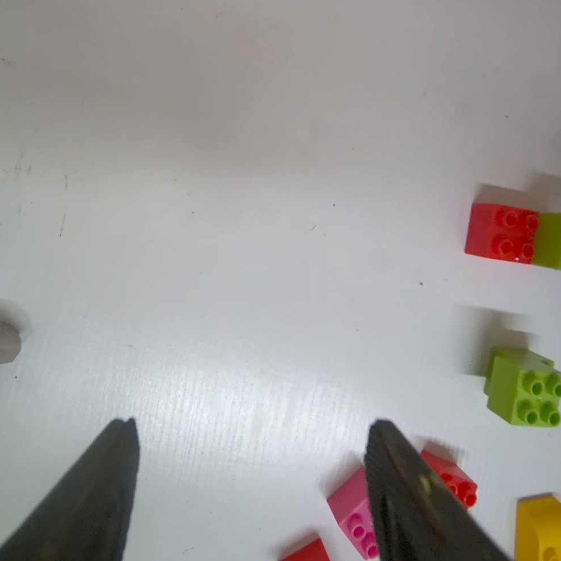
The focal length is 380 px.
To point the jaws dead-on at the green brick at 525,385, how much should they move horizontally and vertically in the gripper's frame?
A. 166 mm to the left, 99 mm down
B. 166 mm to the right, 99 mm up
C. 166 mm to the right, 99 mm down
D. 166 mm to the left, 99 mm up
C. 166 mm to the right, 99 mm down
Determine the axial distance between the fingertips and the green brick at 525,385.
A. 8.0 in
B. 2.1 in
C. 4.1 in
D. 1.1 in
C. 4.1 in
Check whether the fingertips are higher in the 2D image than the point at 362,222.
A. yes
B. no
B. no
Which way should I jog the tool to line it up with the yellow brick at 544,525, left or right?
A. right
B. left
A. right
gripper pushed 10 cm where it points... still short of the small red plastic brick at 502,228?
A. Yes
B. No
A. Yes
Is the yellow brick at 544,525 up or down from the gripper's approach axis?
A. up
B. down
B. down
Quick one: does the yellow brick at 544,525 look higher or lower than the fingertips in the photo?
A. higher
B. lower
B. lower
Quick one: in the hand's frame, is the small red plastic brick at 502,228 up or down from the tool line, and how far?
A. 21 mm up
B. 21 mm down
B. 21 mm down
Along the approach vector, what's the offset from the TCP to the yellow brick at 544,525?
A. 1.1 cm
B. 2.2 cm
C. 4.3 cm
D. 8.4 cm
D. 8.4 cm
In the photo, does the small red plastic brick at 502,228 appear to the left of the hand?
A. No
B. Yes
A. No
